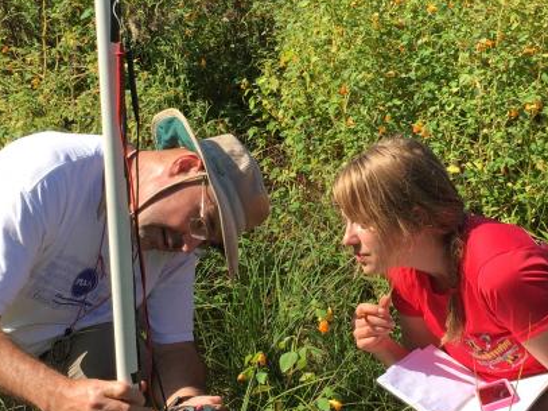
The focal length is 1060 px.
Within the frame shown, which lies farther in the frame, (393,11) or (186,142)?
(393,11)

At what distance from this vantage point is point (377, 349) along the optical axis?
101 inches

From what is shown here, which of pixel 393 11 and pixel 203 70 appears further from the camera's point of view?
pixel 203 70

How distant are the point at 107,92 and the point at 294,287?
4.31 ft

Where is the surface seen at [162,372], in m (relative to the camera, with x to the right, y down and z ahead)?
(-0.28, 0.42, 2.72)

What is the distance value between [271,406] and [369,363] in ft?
1.36

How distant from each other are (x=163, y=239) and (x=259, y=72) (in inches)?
121

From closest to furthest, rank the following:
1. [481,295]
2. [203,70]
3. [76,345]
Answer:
[481,295]
[76,345]
[203,70]

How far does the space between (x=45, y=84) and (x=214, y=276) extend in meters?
1.34

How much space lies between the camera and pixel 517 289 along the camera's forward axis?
87.9 inches

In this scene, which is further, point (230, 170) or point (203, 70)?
point (203, 70)

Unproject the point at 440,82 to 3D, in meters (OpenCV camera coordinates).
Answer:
(0.63, -0.46, 3.94)

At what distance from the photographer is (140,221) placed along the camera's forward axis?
7.97ft

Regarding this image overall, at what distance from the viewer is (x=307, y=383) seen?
2713 mm

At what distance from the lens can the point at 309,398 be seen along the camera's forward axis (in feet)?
9.05

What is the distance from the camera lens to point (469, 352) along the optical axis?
2.50 metres

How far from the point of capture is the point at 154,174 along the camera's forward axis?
2431 millimetres

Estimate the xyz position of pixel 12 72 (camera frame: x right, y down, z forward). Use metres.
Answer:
(-1.18, -0.61, 4.88)

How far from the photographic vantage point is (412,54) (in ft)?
13.5

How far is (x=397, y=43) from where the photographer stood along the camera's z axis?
4.18 m

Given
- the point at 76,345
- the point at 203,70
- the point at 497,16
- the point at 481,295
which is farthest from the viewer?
the point at 203,70

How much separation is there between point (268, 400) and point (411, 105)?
1.67 m

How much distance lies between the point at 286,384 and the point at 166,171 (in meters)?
0.74
